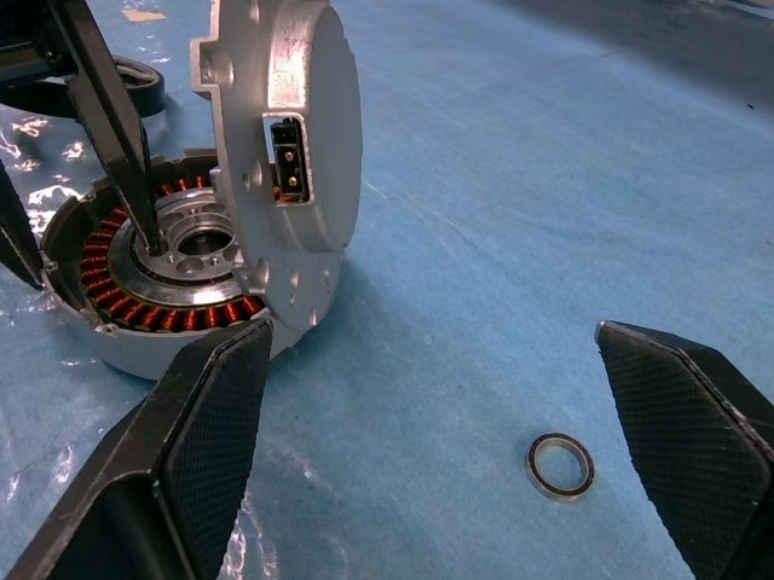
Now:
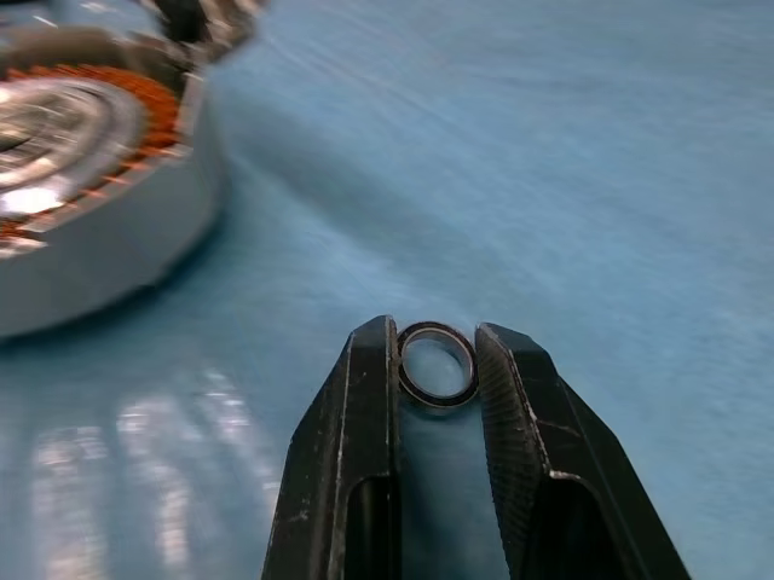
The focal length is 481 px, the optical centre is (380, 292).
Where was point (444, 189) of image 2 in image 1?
[494, 325]
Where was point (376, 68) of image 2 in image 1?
[437, 202]
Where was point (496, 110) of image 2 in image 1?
[535, 254]
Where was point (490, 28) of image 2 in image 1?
[530, 171]
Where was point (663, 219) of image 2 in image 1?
hidden
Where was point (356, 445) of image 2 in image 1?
on the gripper
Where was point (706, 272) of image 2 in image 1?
hidden
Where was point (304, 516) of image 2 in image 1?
on the gripper
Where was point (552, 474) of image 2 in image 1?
on the gripper
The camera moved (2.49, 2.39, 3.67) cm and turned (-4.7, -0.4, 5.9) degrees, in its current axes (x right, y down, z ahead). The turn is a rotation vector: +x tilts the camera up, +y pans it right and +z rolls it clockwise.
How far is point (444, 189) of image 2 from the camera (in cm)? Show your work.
Match in image 1: (494, 325)
Lens distortion: small
Corrected for the turn = (494, 325) rotated by (4.7, 0.4, -5.9) degrees = (498, 274)
Disparity in y = 274 − 189 = 85 px
Pixels from centre = 274 − 292 = -18 px
Depth = (focal length × move down − pixels from centre × move ahead) ÷ disparity = (481 × 2.39 − (-18) × 3.67) ÷ 85 = (1149.59 − (-66.06)) ÷ 85 = 1215.65 ÷ 85 = 14.3 cm
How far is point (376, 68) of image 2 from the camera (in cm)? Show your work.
Match in image 1: (437, 202)
Lens distortion: small
Corrected for the turn = (437, 202) rotated by (4.7, 0.4, -5.9) degrees = (430, 155)
Disparity in y = 155 − 68 = 87 px
Pixels from centre = 155 − 292 = -137 px
Depth = (focal length × move down − pixels from centre × move ahead) ÷ disparity = (481 × 2.39 − (-137) × 3.67) ÷ 87 = (1149.59 − (-502.79)) ÷ 87 = 1652.38 ÷ 87 = 19.0 cm
